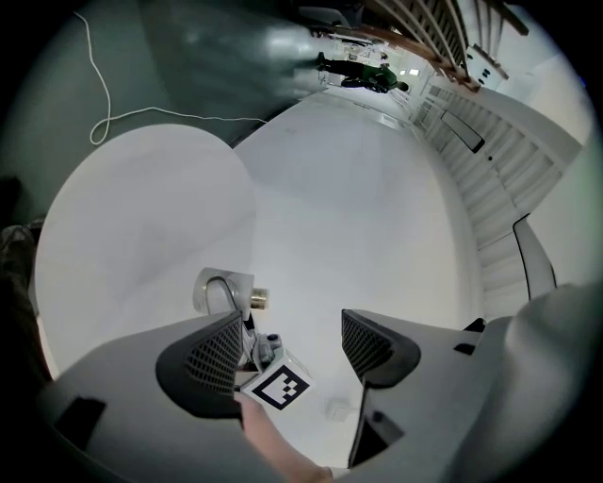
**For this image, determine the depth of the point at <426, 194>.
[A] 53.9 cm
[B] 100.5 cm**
B

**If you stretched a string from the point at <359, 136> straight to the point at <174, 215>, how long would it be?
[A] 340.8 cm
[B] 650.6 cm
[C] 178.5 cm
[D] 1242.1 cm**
C

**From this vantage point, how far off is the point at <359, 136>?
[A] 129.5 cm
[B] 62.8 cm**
A

